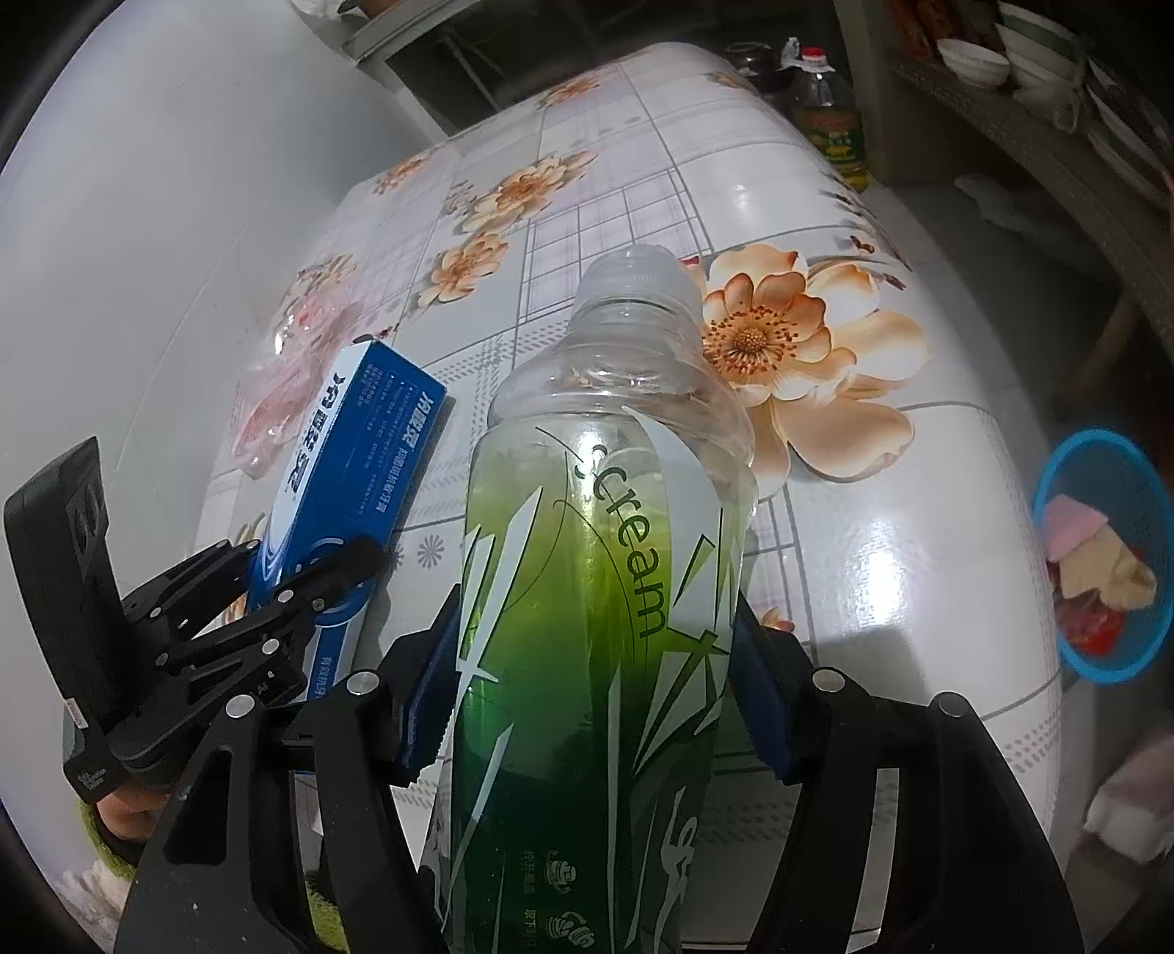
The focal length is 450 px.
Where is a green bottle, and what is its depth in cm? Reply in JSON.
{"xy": [613, 492], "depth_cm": 8.4}
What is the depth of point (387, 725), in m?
0.067
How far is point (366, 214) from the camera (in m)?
0.449
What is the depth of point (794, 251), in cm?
15.6
